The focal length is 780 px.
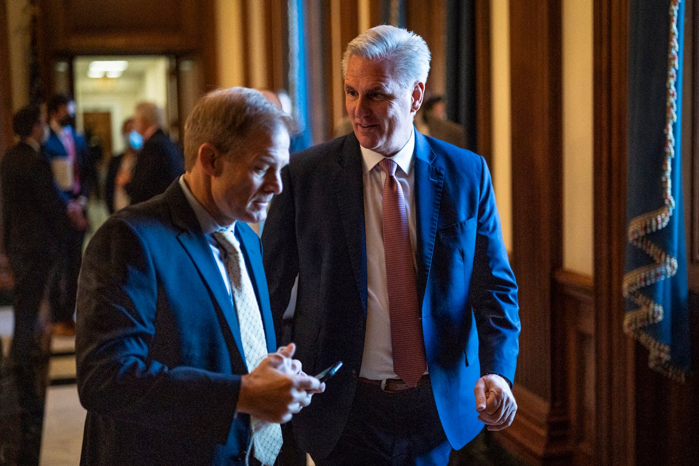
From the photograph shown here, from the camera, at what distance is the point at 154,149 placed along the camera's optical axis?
5246 millimetres

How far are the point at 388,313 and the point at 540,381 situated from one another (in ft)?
5.92

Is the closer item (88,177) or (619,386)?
(619,386)

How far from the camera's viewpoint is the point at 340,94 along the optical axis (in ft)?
23.5

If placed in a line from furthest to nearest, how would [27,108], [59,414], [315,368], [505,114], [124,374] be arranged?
1. [27,108]
2. [59,414]
3. [505,114]
4. [315,368]
5. [124,374]

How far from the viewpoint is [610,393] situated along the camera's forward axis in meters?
2.92

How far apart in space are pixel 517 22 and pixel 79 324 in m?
2.73

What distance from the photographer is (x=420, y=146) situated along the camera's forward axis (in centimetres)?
205

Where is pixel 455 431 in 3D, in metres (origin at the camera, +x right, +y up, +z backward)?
(0.27, -0.51, -1.99)

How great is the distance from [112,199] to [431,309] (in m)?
5.51

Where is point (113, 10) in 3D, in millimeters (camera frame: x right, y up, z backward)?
(-3079, 2903, -10172)

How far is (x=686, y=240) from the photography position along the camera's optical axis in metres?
2.73

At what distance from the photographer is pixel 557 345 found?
3445 millimetres

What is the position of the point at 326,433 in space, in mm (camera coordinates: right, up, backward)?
(-59, -519, -2018)

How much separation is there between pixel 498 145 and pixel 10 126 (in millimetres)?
6948

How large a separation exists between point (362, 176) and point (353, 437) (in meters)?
0.68

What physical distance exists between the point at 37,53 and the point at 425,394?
8.52 m

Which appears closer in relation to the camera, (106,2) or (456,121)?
(456,121)

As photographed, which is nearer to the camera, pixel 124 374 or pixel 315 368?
pixel 124 374

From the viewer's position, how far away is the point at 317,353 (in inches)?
78.7

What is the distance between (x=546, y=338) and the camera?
136 inches

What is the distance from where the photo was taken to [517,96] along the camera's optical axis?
3.54 metres

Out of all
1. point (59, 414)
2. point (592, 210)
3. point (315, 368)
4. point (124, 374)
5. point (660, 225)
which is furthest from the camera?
point (59, 414)
